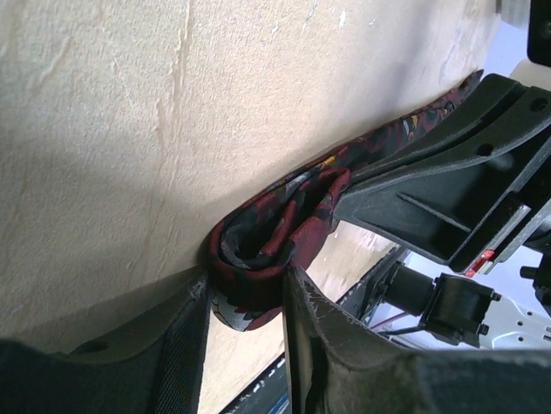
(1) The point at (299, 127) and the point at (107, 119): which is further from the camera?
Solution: point at (299, 127)
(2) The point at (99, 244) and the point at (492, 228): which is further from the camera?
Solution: point at (492, 228)
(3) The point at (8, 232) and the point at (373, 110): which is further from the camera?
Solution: point at (373, 110)
